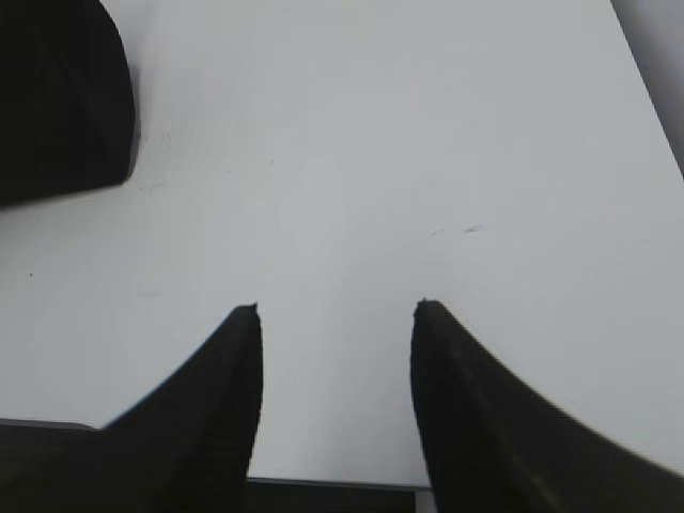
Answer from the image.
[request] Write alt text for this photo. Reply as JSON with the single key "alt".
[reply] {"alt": "Two dark gripper fingers over a mostly bare white surface, with a black object at the upper left."}
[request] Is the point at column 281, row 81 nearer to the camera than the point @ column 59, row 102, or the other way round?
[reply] point @ column 59, row 102
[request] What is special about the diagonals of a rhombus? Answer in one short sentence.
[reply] The diagonals of a rhombus cross at right angles and cut each other in half.
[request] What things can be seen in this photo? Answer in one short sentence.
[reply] There is a flat white surface with faint marks, a black object at the upper left, and two dark gripper fingers at the bottom.
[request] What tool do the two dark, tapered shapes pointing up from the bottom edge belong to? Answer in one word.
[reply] Gripper
